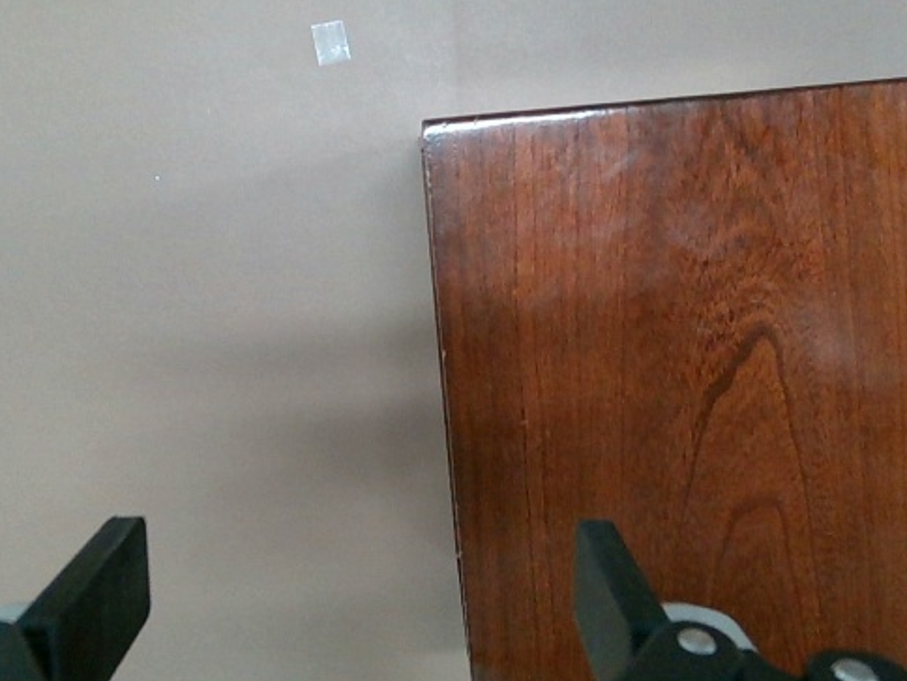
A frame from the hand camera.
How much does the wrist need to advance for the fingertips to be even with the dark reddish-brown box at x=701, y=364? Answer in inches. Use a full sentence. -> Measured along the approach axis, the fingertips are short of the dark reddish-brown box at x=701, y=364 by 7.6 in.
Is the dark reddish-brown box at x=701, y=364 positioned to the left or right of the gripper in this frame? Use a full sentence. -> In this image, the dark reddish-brown box at x=701, y=364 sits on the gripper's right.
